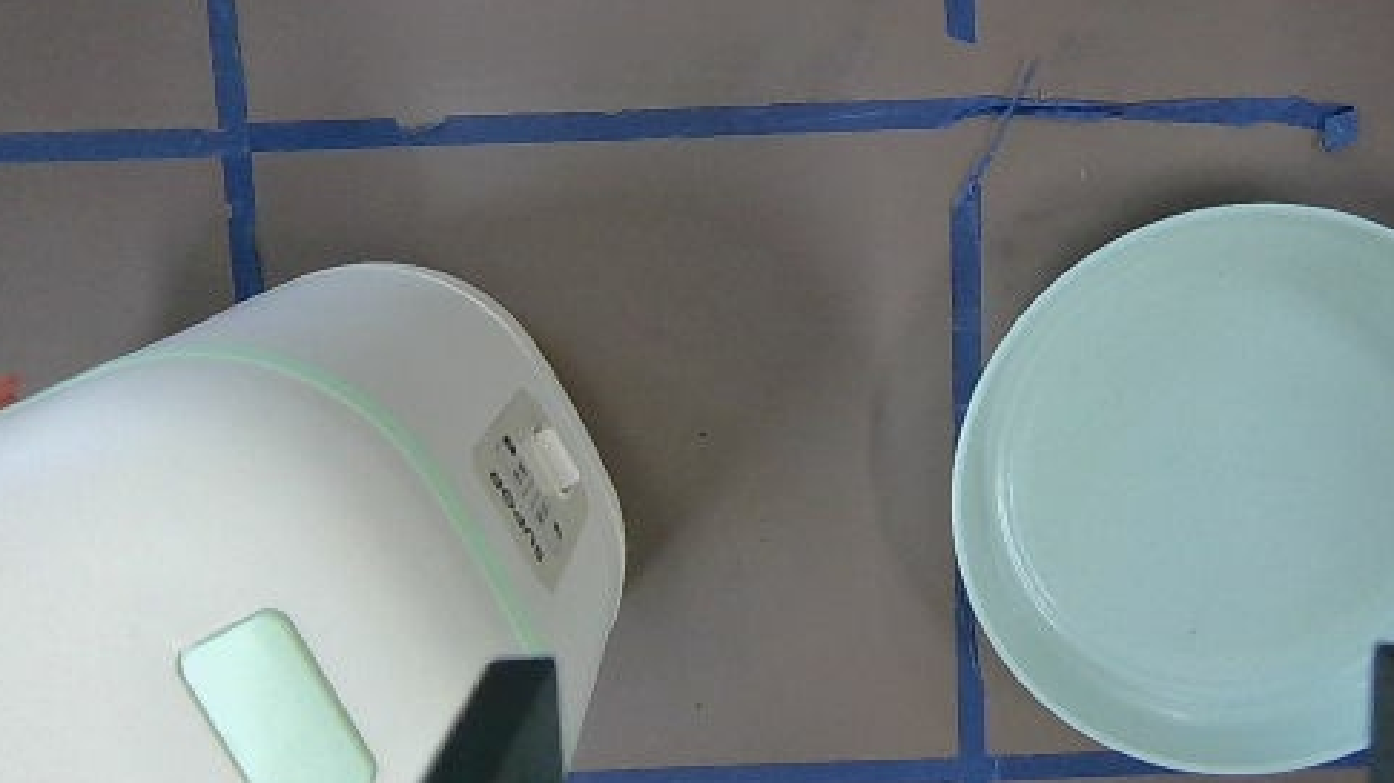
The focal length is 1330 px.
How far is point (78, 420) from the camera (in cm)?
29.0
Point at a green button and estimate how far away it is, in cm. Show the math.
Location: (273, 712)
Endpoints: (227, 748), (331, 687)
Apparent size = √((331 − 227)² + (748 − 687)²) = 121 px
Actual size ≈ 2.6 cm
Depth = focal length × actual size / apparent size = 1330 × 2.6 / 121 = 28.6 cm
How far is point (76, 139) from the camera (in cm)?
45.2
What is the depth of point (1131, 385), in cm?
46.1
